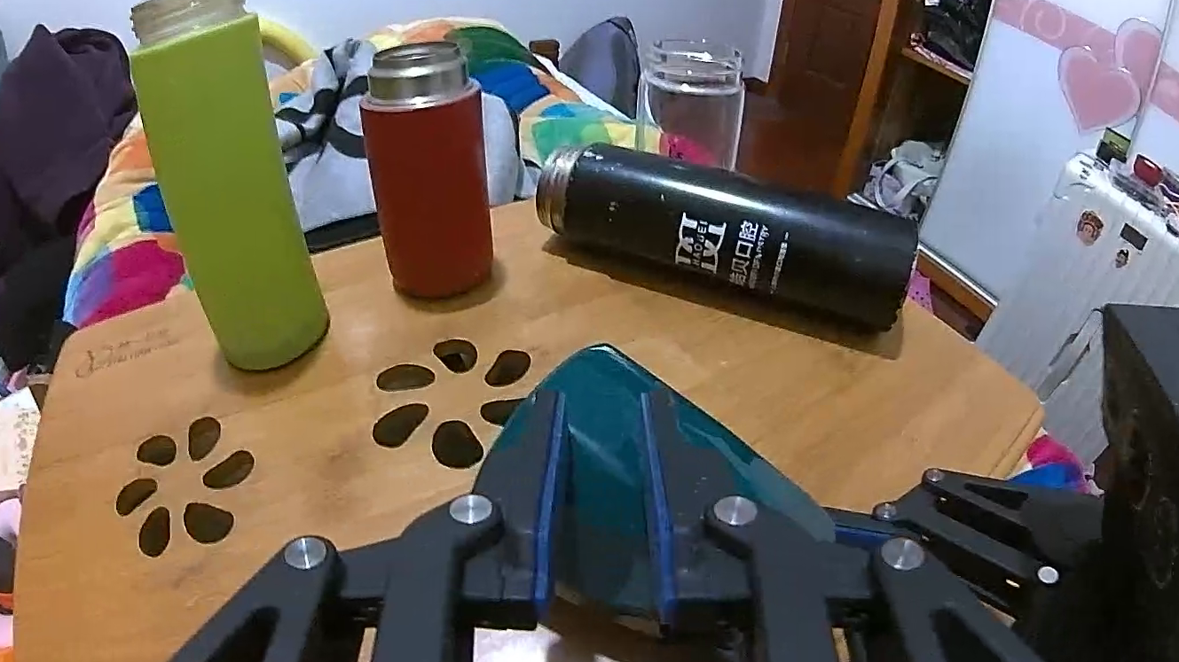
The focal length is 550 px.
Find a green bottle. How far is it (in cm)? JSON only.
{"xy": [199, 73], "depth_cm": 15.6}
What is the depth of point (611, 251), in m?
0.333
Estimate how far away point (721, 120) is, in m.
0.321
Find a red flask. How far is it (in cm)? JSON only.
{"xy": [420, 113], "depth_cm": 22.9}
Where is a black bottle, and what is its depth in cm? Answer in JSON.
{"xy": [810, 250], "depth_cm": 25.7}
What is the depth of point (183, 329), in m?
0.249
